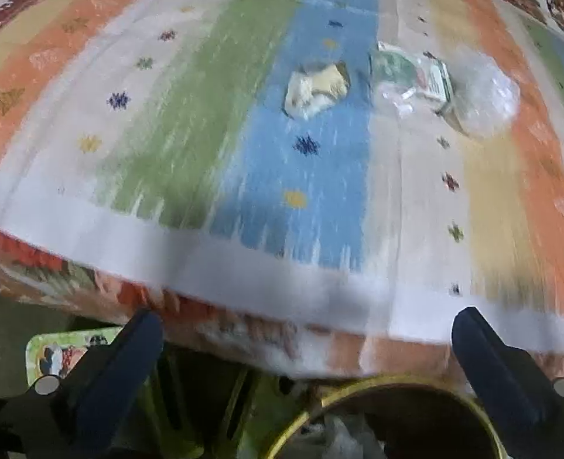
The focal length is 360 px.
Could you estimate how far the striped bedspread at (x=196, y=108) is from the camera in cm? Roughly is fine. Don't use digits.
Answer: thirty-two centimetres
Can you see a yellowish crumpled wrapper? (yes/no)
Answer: yes
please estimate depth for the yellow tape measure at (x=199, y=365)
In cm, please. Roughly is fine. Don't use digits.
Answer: not found
